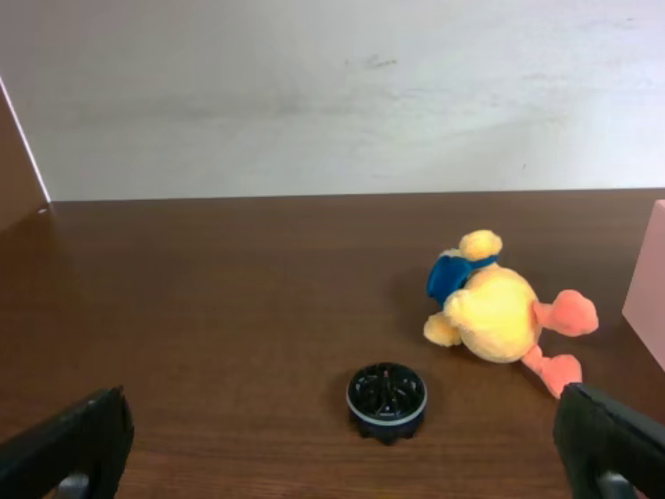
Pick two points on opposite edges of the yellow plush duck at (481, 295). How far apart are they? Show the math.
Actual size ≈ 10.9 cm
Edge pixels: (431, 273), (573, 336)
Size in pixels = √((573 − 431)² + (336 − 273)²) = 155 px
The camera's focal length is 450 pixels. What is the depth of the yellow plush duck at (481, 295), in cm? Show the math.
Depth = focal length × actual size ÷ size in pixels = 450 × 10.9 ÷ 155 = 31.6 cm
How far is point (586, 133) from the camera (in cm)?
55.6
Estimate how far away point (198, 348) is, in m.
0.37
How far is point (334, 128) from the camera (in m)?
0.58
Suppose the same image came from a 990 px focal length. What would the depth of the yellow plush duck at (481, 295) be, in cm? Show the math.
Depth = focal length × actual size ÷ size in pixels = 990 × 10.9 ÷ 155 = 69.6 cm
